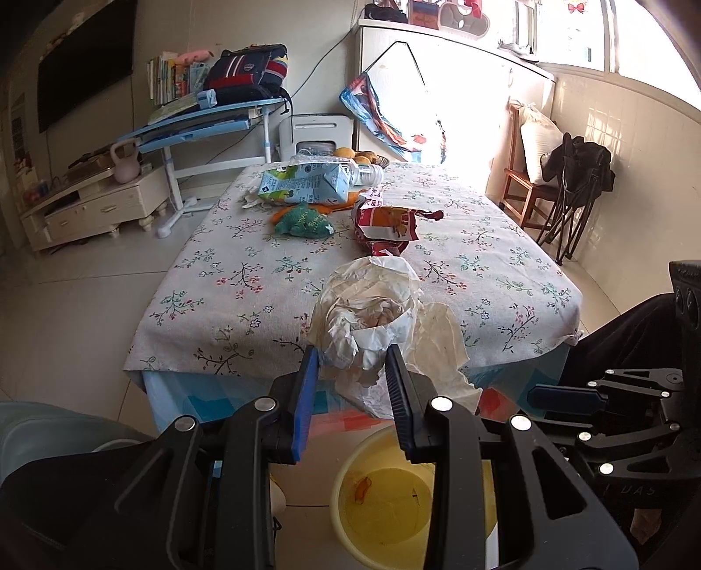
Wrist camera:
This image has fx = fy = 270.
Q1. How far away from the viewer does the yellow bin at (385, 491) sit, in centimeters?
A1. The camera sees the yellow bin at (385, 491) at a depth of 41.2 cm.

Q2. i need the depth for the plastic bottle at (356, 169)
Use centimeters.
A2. The plastic bottle at (356, 169) lies at roughly 41.6 cm from the camera.

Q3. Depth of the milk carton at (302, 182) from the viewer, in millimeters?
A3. Seen from the camera, the milk carton at (302, 182) lies at a depth of 352 mm.

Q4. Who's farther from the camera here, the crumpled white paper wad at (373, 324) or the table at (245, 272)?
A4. As for the crumpled white paper wad at (373, 324) and the table at (245, 272), the farther away is the table.

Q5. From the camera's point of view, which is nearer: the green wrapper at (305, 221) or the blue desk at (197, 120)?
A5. Between the green wrapper at (305, 221) and the blue desk at (197, 120), the one closer to the camera is the green wrapper.

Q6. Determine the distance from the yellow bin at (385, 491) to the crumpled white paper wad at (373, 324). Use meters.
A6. The yellow bin at (385, 491) and the crumpled white paper wad at (373, 324) sit about 0.481 m from each other.

